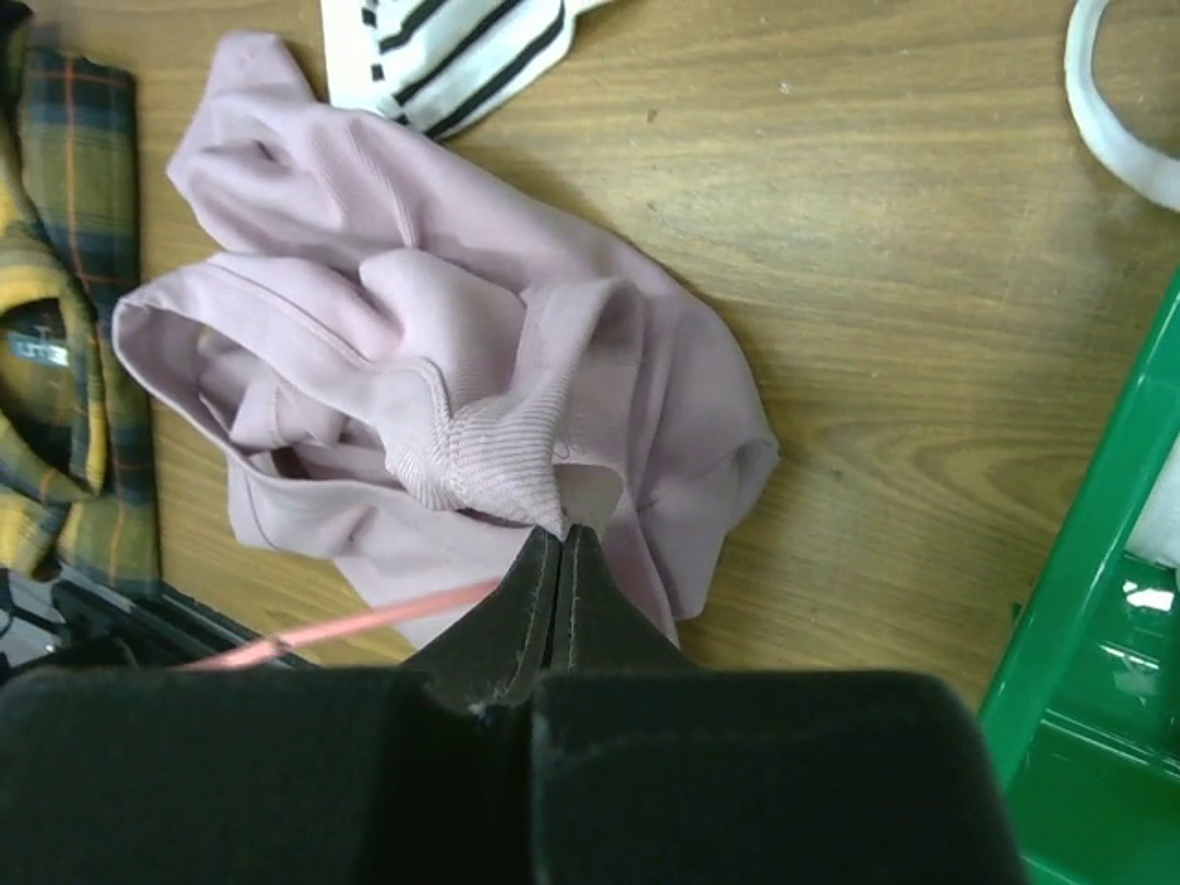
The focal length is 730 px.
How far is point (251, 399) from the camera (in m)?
0.290
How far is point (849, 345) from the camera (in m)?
0.229
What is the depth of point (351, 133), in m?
0.250
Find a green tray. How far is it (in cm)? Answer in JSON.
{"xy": [1079, 714], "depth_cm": 21.1}
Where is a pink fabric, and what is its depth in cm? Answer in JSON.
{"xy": [415, 354], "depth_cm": 21.9}
